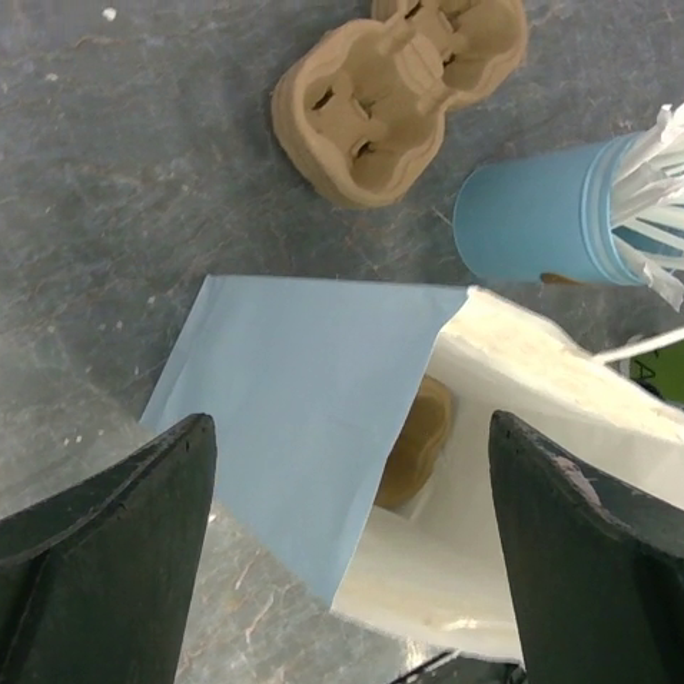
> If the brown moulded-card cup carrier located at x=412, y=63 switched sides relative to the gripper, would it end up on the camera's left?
yes
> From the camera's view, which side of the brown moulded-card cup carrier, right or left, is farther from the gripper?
right
